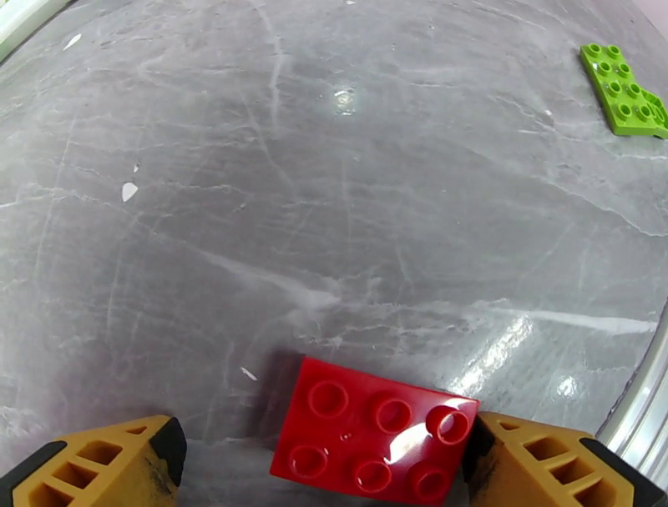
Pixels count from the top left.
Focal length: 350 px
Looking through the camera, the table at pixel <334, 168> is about 4 in away.
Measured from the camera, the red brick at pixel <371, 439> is 3 in away.
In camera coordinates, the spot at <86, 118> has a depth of 4 in.
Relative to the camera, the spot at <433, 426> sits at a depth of 3 in.
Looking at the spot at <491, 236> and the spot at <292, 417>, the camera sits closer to the spot at <292, 417>.
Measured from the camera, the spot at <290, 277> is 4 in away.
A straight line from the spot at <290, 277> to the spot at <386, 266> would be 1 in long.
